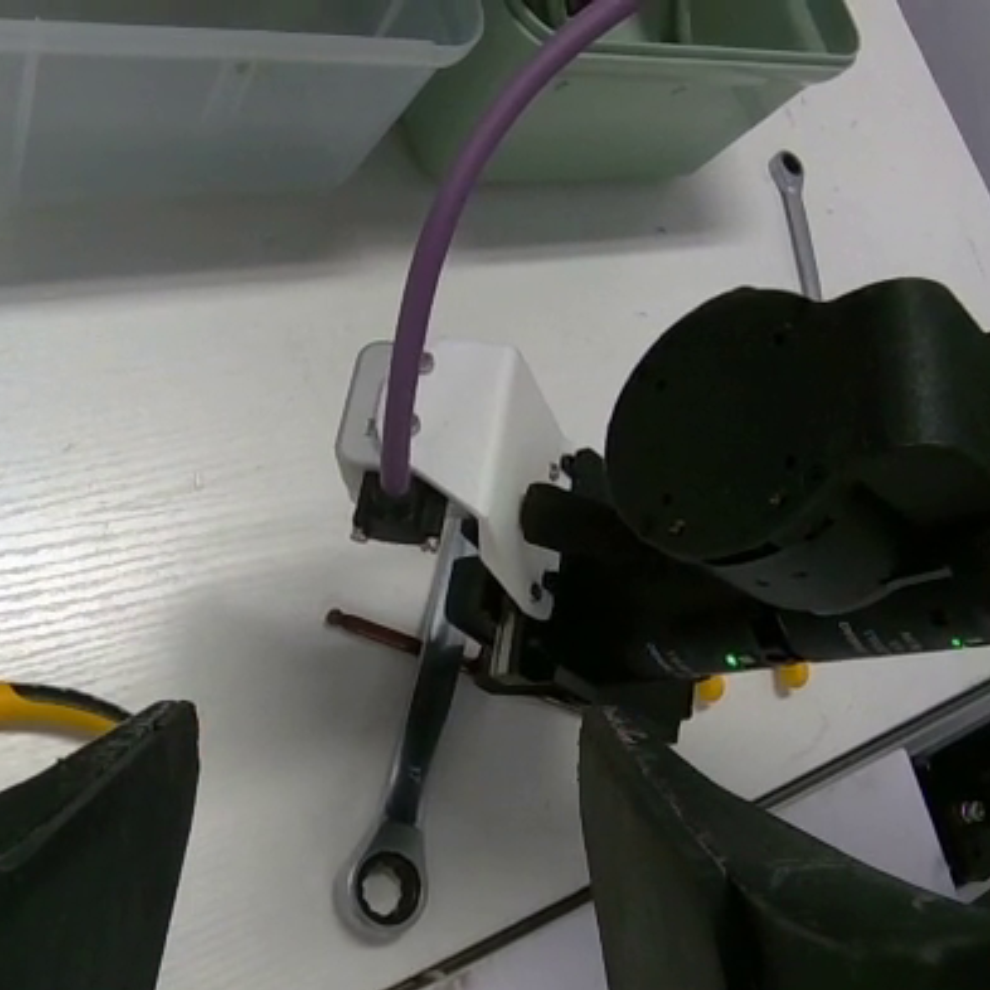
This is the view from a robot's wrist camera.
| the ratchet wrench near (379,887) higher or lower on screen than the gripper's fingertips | lower |
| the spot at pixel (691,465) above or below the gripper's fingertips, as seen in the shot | above |
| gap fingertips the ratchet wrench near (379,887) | 23.6 cm |
